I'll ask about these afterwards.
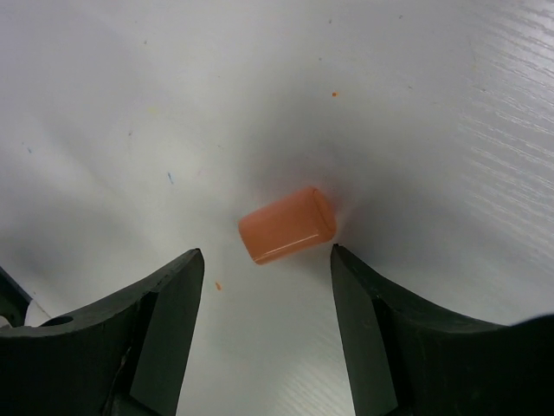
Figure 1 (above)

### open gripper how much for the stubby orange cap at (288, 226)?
24 millimeters

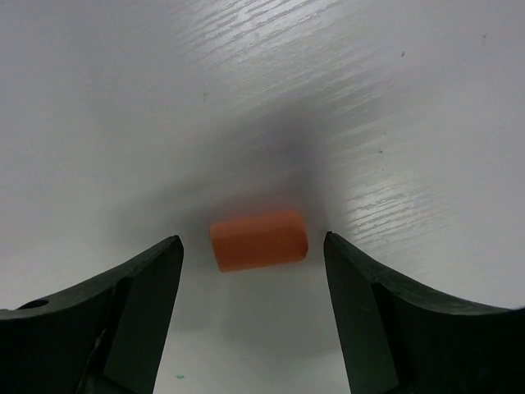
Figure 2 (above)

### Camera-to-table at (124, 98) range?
140 millimeters

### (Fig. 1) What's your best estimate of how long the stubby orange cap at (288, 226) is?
43 millimeters

